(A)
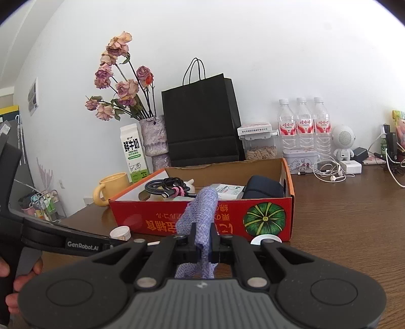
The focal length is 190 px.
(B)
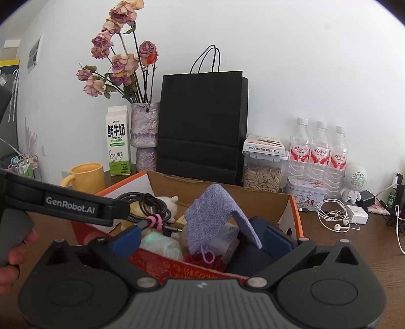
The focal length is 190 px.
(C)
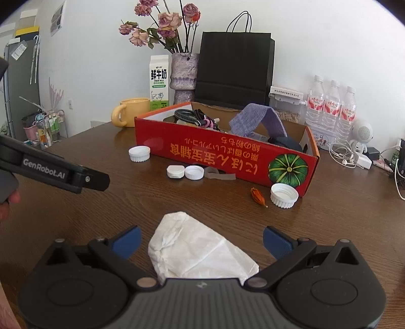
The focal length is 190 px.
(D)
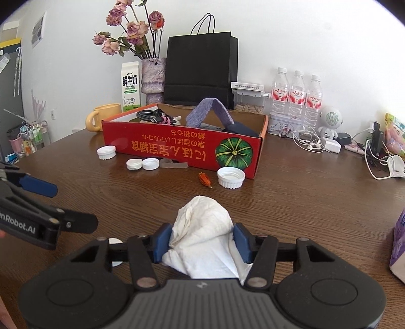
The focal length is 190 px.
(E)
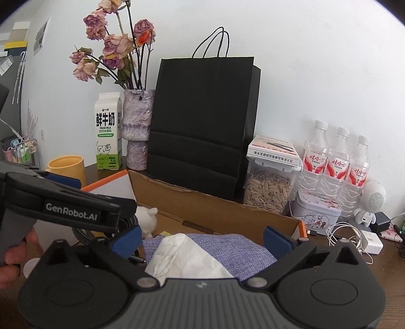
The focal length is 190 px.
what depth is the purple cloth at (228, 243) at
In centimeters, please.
21.4cm

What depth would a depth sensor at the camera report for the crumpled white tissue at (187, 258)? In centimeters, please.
17.0cm

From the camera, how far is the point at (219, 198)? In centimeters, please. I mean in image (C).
25.2cm

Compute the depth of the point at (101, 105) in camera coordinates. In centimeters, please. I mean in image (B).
75.1cm

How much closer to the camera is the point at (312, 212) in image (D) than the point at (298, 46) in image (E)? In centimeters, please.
10.5cm

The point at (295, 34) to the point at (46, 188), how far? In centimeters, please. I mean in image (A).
243.4cm

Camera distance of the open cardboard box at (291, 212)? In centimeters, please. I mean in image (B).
29.2cm

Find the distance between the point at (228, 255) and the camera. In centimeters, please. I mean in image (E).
19.0cm

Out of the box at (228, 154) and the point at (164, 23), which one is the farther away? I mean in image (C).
the point at (164, 23)

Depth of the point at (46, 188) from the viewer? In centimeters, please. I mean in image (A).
156.7cm

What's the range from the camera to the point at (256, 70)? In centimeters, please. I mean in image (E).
34.3cm

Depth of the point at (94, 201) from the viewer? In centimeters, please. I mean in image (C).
22.8cm

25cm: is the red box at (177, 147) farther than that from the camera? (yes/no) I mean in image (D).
yes

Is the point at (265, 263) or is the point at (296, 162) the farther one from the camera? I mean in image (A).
the point at (296, 162)

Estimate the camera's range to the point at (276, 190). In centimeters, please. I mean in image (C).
25.4cm

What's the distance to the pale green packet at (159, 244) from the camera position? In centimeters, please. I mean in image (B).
21.1cm

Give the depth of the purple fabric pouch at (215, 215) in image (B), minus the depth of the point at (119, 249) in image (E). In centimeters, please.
11.9cm

